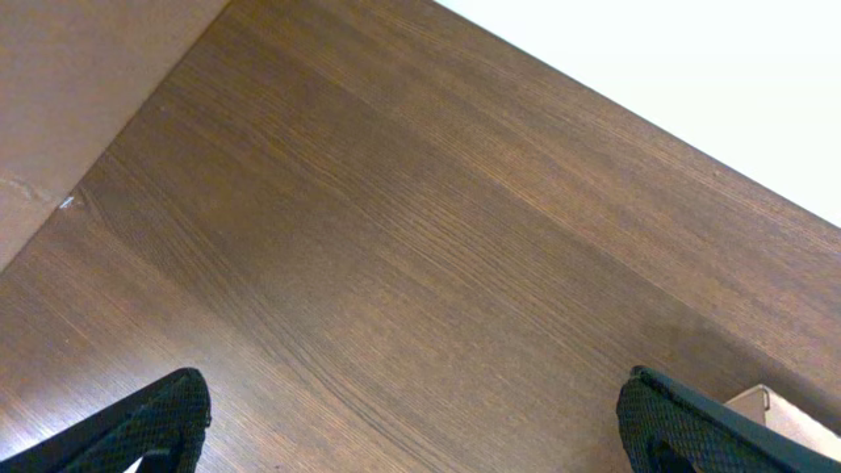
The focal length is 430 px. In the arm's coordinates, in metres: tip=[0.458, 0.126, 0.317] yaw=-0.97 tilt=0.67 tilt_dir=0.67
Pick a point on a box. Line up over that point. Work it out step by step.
Box: pixel (789, 410)
Going straight down, the gripper lands at: (437, 344)
Offset right in the picture ≈ 0.292 m
Offset up in the picture ≈ -0.050 m
Picture right, in the arm's axes = (cos(yaw), sin(yaw)) = (cos(-0.97), sin(-0.97)) = (0.565, -0.825)
Picture up, in the arm's axes = (-sin(yaw), cos(yaw)) = (0.825, 0.565)
Move = offset right × picture right + offset up × picture up = 0.292 × (0.565, -0.825) + (-0.050) × (0.825, 0.565) = (0.124, -0.269) m
New position = tip + move = (0.458, 0.126) + (0.124, -0.269) = (0.582, -0.143) m
Length of the move = √(0.124² + (-0.269)²) = 0.296 m
Lined up before moving (within 0.02 m)? 0.296 ≥ 0.02, so no
